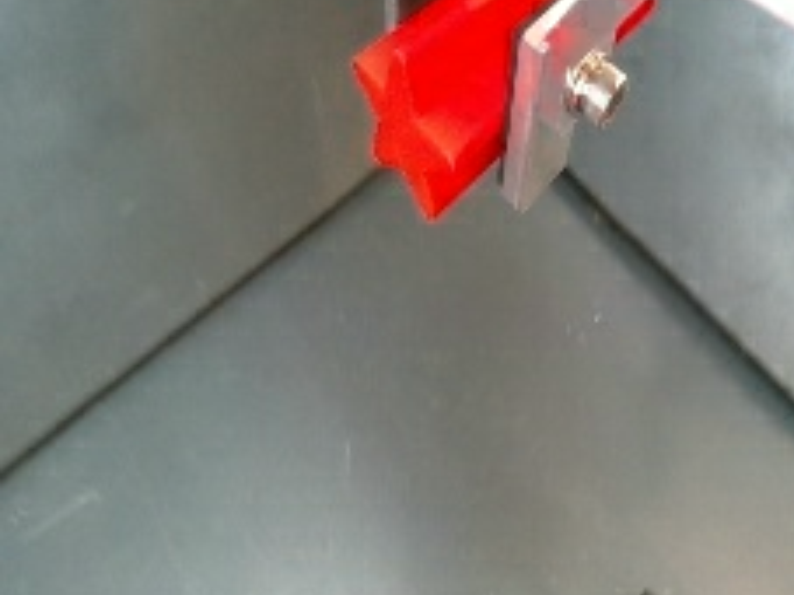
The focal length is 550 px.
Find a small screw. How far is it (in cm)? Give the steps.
Pixel: (596, 89)
Edges: (570, 74), (620, 99)
Apparent span = sqrt((620 - 570)^2 + (99 - 74)^2) = 56 px
Physical span ≈ 1.1 cm
Distance = focal length * physical span / apparent span = 550 * 1.1 / 56 = 10.8 cm
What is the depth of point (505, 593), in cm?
23.1
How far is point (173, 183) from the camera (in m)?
0.261
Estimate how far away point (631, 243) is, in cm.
31.4
